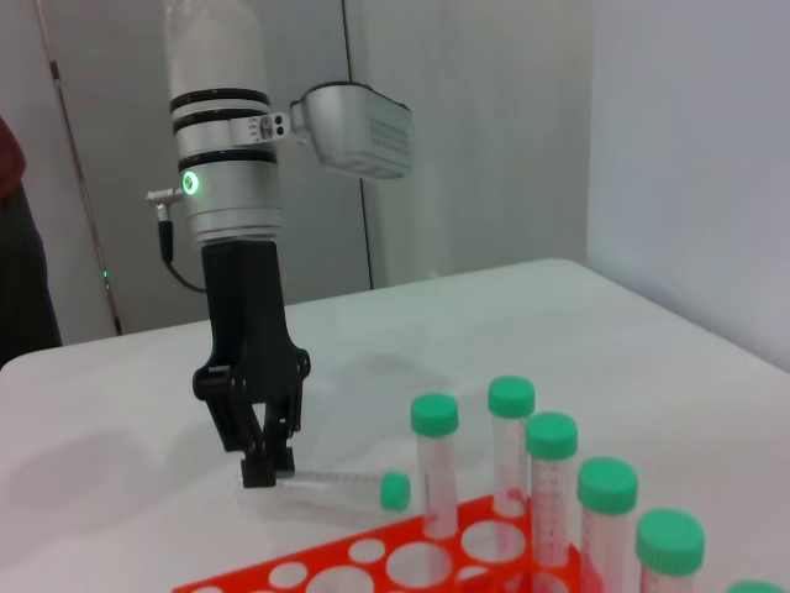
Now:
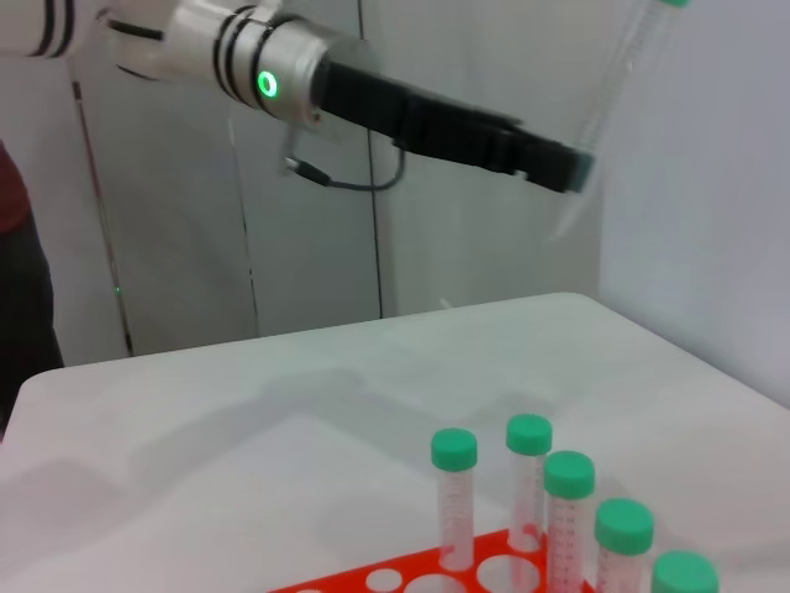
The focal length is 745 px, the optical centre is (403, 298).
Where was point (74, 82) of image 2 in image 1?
[52, 61]
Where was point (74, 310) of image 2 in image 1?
[61, 295]
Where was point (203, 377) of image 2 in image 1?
[185, 355]
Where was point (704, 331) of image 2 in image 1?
[692, 292]
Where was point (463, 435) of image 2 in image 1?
[443, 400]
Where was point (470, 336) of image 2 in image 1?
[457, 306]
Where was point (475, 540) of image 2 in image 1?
[459, 507]
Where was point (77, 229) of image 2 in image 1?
[60, 212]
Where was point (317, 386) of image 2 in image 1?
hidden
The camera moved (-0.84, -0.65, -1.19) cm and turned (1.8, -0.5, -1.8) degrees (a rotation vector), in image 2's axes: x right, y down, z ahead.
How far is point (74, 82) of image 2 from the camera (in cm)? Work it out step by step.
Match in image 1: (52, 61)
Lens distortion: small
Corrected for the turn = (52, 61) rotated by (-1.8, 0.5, 1.8) degrees = (70, 77)
Disparity in y = 77 − 82 = -5 px, too small to triangulate
Depth by eye ≈ 189.1 cm
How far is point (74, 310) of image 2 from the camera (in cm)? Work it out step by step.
Match in image 1: (61, 295)
Lens distortion: small
Corrected for the turn = (61, 295) rotated by (-1.8, 0.5, 1.8) degrees = (69, 308)
Disparity in x = 69 − 74 = -5 px, too small to triangulate
Depth by eye ≈ 207.3 cm
